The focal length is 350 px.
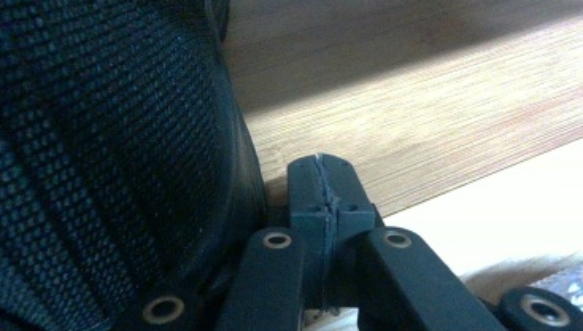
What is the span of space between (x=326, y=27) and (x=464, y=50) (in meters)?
0.065

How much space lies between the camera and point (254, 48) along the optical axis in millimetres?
164

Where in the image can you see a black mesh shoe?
(83, 144)

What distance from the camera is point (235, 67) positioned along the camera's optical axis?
156mm

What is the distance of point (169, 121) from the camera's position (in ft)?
0.204

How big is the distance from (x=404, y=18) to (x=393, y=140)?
79 millimetres

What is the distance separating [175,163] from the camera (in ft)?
0.209

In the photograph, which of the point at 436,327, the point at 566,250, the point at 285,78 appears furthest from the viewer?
the point at 285,78

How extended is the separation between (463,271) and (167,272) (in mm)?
90

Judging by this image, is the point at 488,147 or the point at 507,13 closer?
the point at 488,147

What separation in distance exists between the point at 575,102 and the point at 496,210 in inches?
2.64

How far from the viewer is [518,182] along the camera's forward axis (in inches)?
4.90

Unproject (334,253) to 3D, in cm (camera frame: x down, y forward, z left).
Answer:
(2.0, 7.8, -1.0)

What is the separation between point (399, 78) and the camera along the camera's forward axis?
0.496 feet

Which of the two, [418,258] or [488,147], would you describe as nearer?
[418,258]

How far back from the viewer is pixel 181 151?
0.214 feet

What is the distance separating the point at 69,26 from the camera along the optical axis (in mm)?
48

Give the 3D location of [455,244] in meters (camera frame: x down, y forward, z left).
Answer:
(0.025, 0.111, -0.053)
